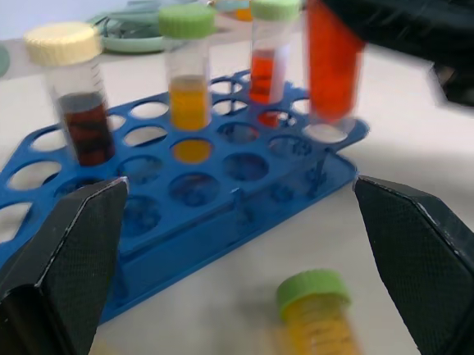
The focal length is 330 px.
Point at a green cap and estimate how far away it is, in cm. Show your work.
Pixel: (184, 20)
Opposite edges: (159, 21), (213, 21)
Size in the image = 213 - 159 = 54 px
True size ≈ 3.1 cm
Distance from the camera = focal length * true size / size in the image = 330 * 3.1 / 54 = 18.9 cm
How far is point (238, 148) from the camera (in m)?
0.205
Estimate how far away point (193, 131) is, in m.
0.221
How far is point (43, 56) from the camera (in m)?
0.152
